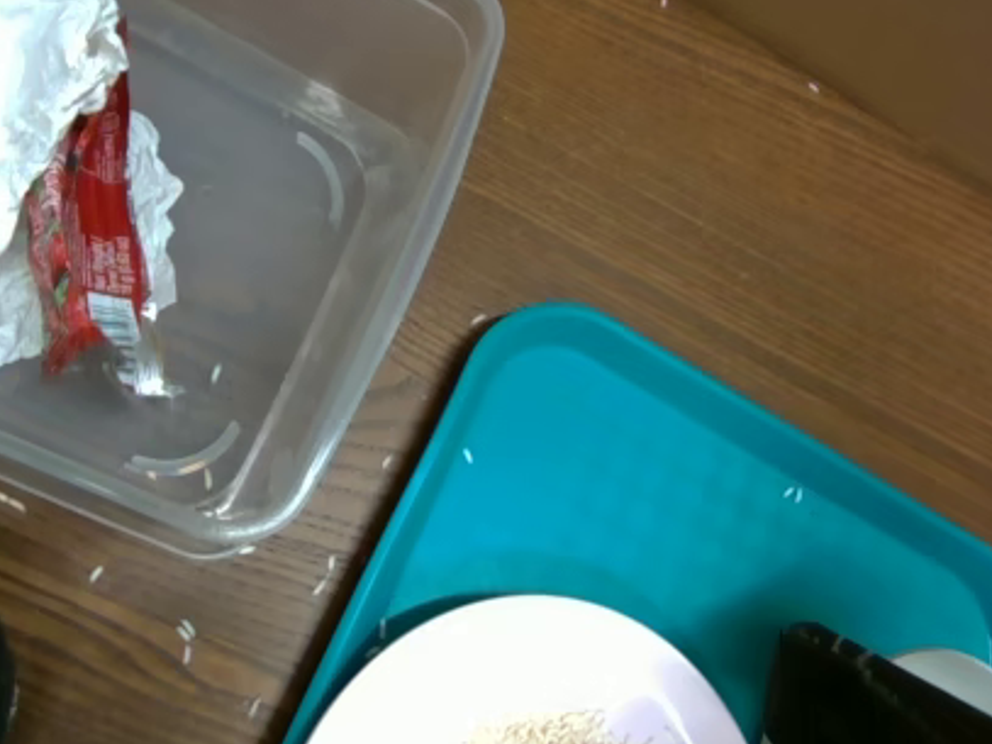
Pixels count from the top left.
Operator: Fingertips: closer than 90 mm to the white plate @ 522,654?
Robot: No
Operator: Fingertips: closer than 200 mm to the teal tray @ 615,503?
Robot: No
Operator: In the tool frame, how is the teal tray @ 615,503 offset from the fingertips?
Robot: 92 mm right, 120 mm down, 199 mm forward
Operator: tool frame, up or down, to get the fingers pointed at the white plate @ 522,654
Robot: Down
